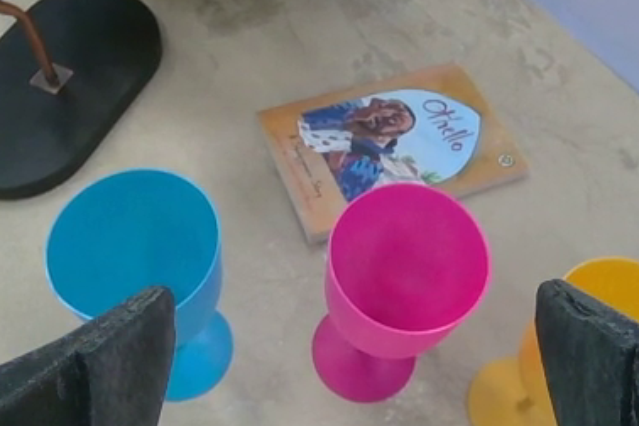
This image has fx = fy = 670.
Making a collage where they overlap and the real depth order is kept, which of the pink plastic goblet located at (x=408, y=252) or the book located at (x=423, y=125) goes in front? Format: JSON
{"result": "the pink plastic goblet"}

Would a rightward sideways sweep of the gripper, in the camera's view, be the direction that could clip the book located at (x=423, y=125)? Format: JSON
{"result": "yes"}

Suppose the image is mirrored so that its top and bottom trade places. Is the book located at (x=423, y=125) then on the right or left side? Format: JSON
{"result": "right"}

